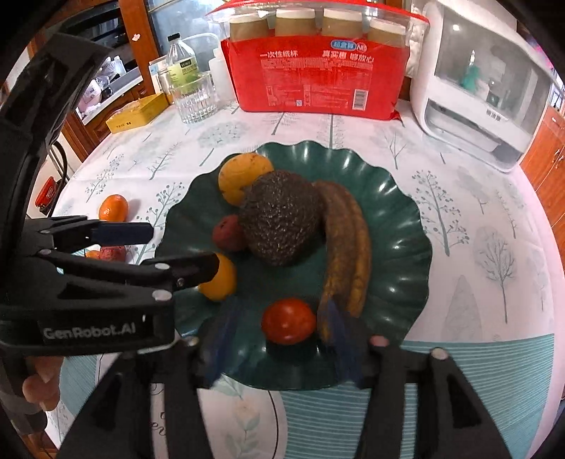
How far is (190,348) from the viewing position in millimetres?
70

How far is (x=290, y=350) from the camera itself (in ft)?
0.457

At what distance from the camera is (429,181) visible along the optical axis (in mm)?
227

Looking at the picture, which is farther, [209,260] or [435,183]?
[435,183]

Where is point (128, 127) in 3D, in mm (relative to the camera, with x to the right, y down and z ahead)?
(-406, -303, 394)

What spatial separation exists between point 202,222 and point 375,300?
0.558 ft

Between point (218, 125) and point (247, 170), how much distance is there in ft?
0.729

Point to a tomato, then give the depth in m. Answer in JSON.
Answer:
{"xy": [288, 321], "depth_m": 0.133}

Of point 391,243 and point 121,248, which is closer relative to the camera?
point 391,243

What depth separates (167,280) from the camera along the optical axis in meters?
0.085

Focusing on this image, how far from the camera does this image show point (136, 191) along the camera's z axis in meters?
0.257

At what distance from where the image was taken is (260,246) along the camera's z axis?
0.482 ft

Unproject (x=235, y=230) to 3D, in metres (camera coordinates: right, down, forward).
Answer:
(-0.038, -0.010, 0.168)

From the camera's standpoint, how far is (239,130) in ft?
1.002

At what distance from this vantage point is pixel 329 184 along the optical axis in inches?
7.26

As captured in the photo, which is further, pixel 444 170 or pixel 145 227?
pixel 444 170

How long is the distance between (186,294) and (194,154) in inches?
8.71

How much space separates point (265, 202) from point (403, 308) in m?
0.127
